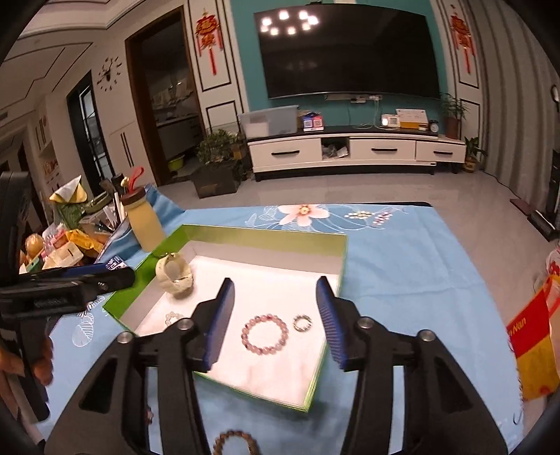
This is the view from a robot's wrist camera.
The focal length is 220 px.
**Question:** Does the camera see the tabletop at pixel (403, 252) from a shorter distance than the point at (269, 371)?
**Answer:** no

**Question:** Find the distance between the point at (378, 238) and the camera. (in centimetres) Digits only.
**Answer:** 35.4

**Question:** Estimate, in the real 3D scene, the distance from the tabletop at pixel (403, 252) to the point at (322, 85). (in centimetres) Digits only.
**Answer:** 182.0

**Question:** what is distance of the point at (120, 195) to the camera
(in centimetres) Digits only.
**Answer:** 44.2

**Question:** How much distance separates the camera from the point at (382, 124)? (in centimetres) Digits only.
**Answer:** 166.7

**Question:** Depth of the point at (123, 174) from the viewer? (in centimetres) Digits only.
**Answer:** 244.6

